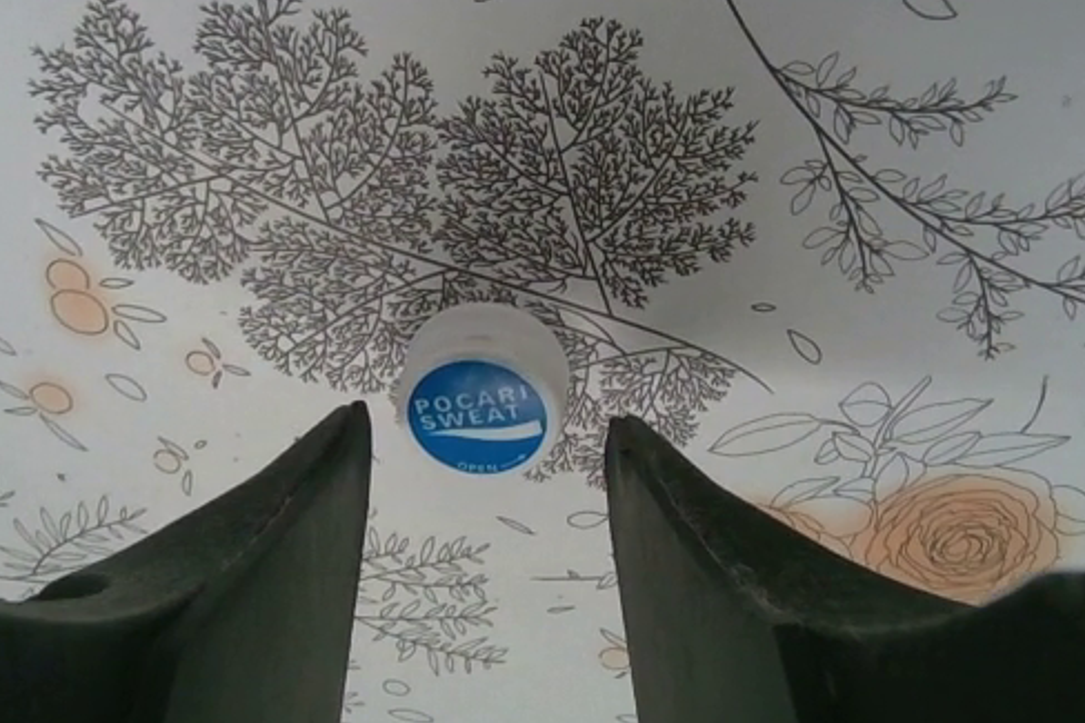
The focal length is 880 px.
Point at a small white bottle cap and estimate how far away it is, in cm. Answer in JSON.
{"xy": [481, 399], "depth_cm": 14.9}
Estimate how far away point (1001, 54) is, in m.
0.127
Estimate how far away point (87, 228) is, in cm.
15.7
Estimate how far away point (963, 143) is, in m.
0.134
